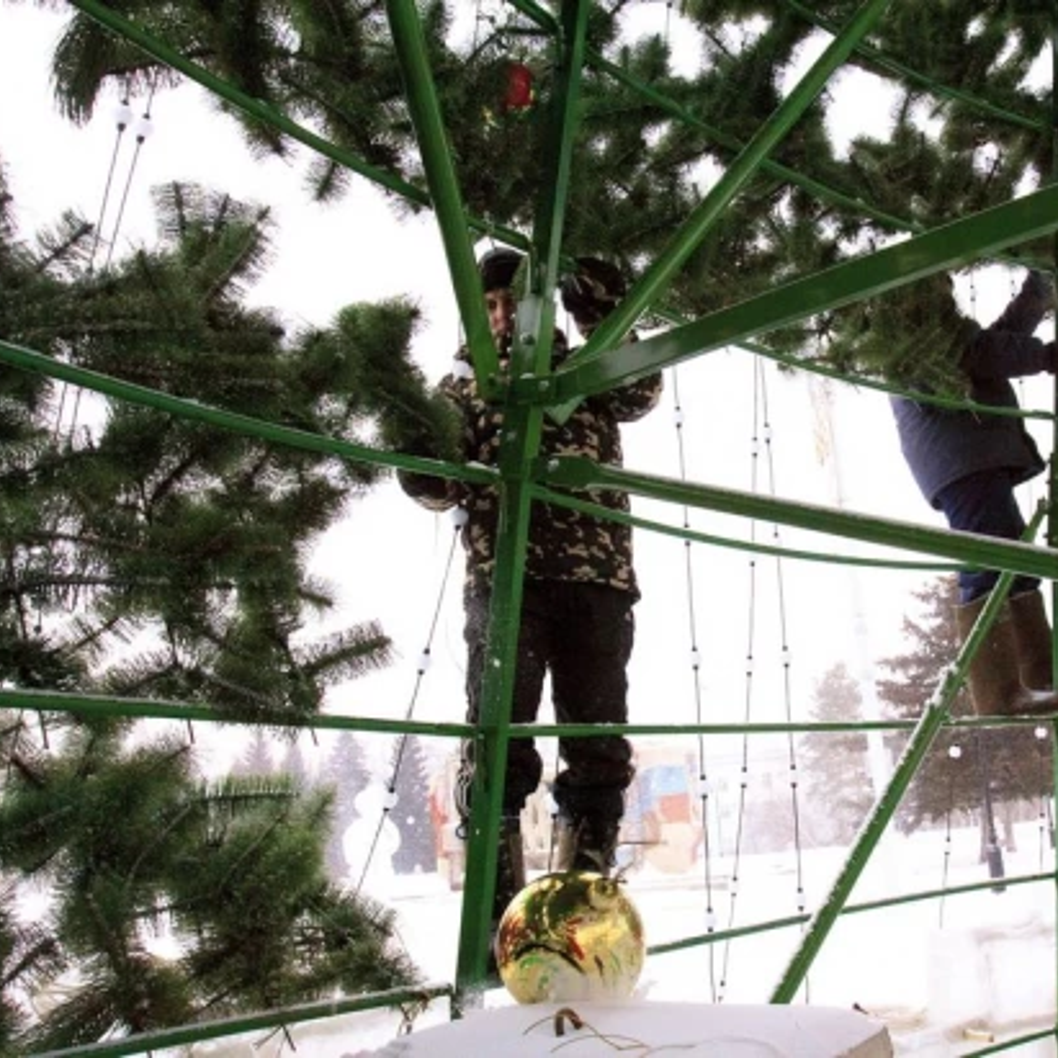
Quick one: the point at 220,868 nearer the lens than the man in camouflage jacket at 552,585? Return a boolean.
True
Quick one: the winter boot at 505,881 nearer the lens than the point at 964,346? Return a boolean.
True
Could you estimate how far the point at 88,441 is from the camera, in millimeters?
Approximately 3214 millimeters.
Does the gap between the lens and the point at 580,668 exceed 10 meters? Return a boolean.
False
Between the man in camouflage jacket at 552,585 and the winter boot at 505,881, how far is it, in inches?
It comes to 32.7 inches.
